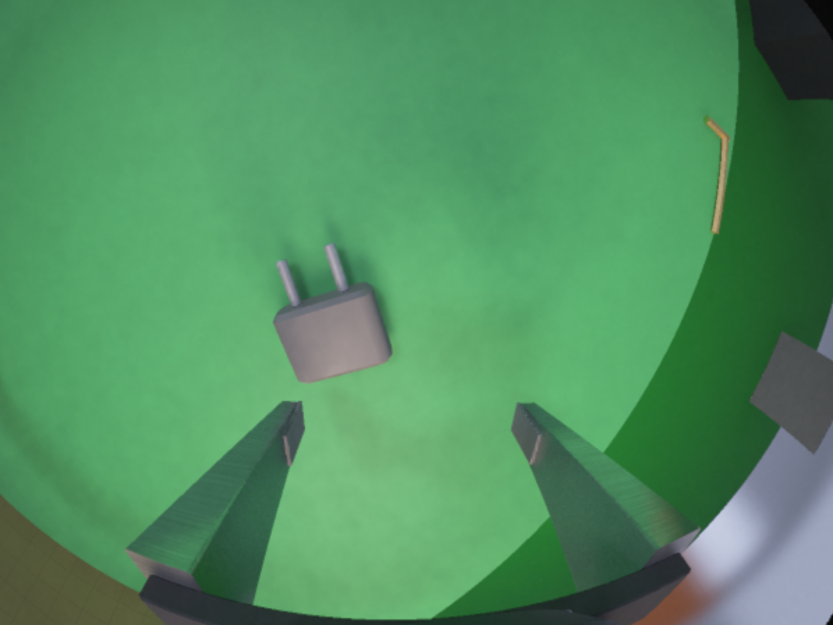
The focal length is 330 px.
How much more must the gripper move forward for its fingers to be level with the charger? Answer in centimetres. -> 1.5 centimeters
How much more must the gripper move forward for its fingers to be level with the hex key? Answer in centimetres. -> 3.2 centimeters
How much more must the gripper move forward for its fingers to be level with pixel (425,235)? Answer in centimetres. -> 3.2 centimeters
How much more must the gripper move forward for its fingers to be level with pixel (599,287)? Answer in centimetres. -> 3.6 centimeters
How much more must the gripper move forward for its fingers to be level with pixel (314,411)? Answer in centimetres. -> 3.5 centimeters
